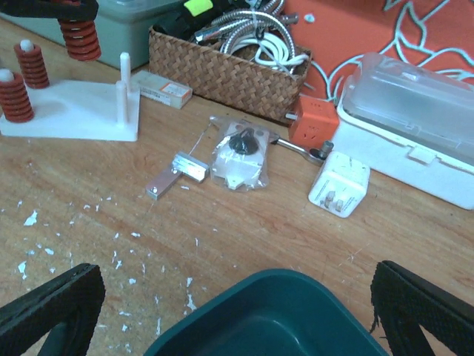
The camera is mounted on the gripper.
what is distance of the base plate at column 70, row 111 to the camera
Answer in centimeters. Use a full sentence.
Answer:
The distance from the camera to the base plate at column 70, row 111 is 38.2cm.
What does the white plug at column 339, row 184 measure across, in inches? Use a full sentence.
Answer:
A gripper closing on the white plug at column 339, row 184 needs an opening of about 2.3in.
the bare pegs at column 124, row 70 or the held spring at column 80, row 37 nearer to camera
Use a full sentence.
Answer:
Weighing the bare pegs at column 124, row 70 against the held spring at column 80, row 37 for camera distance, the nearer is the held spring.
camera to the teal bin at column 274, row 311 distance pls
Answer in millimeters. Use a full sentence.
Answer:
Measured from the camera, the teal bin at column 274, row 311 is 255mm away.
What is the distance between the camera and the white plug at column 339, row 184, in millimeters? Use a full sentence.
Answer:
The white plug at column 339, row 184 has a depth from the camera of 344mm.
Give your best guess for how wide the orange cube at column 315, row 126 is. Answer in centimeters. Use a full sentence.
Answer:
The physical width of the orange cube at column 315, row 126 comes out to 6.3cm.
